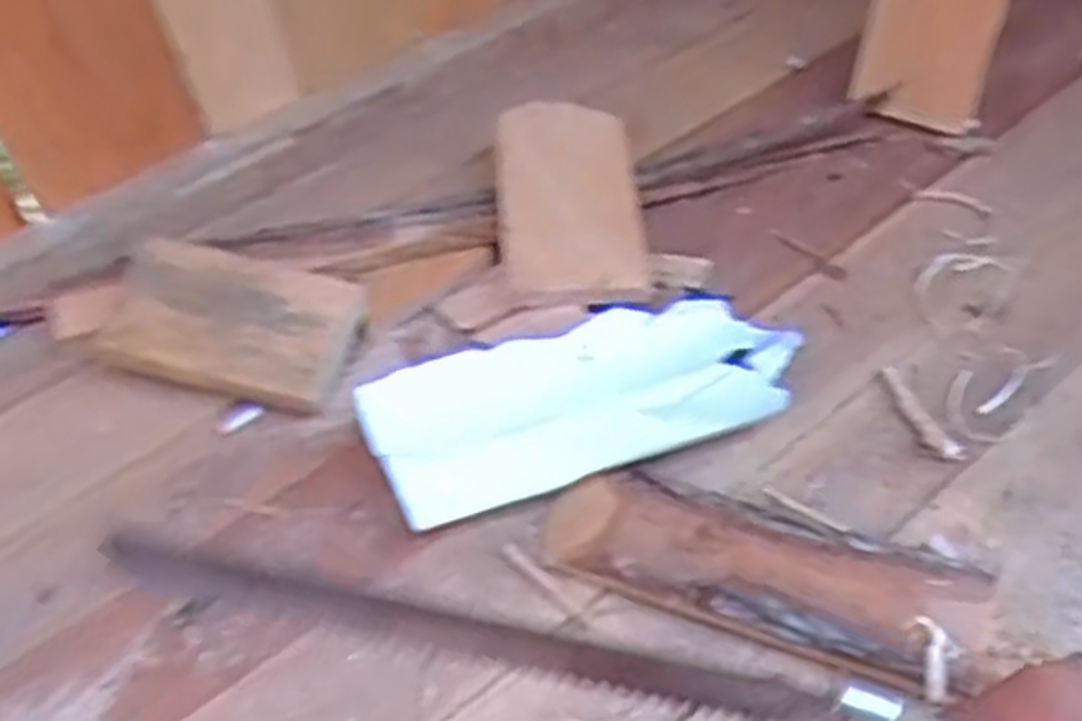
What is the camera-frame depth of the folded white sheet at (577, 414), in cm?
69.0
